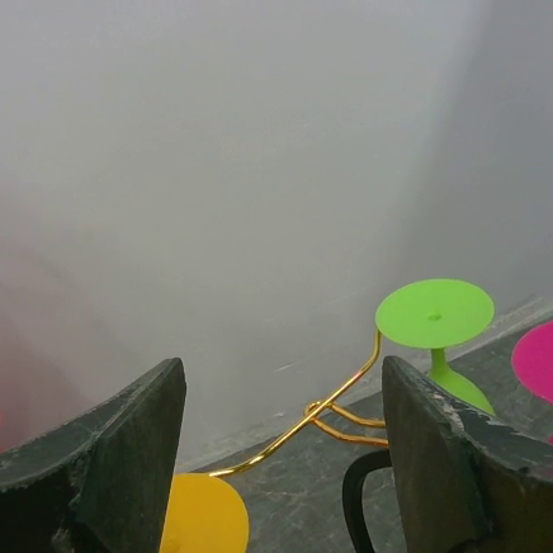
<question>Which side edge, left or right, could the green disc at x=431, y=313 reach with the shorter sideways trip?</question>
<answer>right</answer>
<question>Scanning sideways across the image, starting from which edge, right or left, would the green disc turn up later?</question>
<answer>left</answer>
